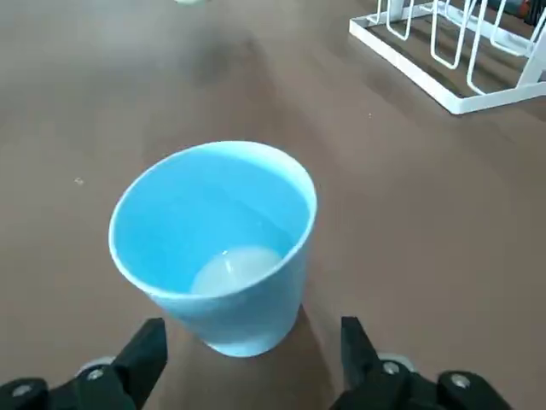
Give me the depth of the spot at <487, 389>.
Answer: 8.9 cm.
Say the depth of the spot at <307, 391>.
Answer: 15.2 cm.
If you measured from the camera, would the spot at <292, 254> or the spot at <440, 182> be closer?
Answer: The spot at <292, 254>.
How far is it from the spot at <525, 161> over to the spot at <487, 389>?
Answer: 21.4 cm.
From where this photo was taken, how far away is the spot at <421, 201>?
Answer: 22.4 cm.
Tell me the distance between the spot at <440, 182> and the spot at <453, 178>.
Answer: 1.0 cm.
What is the depth value of the spot at <525, 161>?
Answer: 24.0 cm.
